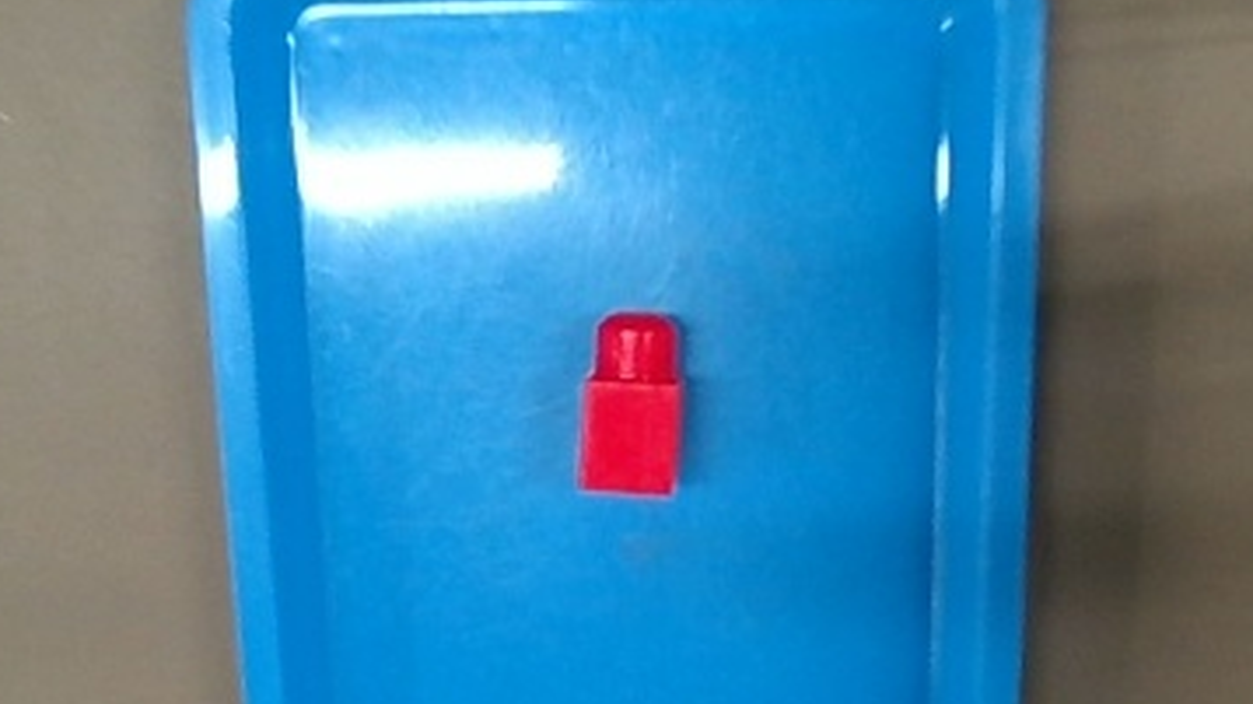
Query: Perspective aside, which is smaller, the shallow blue tray at (502, 127) or the red block at (631, 397)?
Result: the red block
Query: Tell me the move, in the camera's own directions (left/right, up/down, forward/back), that brings the shallow blue tray at (502, 127) to where the red block at (631, 397) is. Use m.
Result: 0.043m right, 0.090m down, 0.013m back
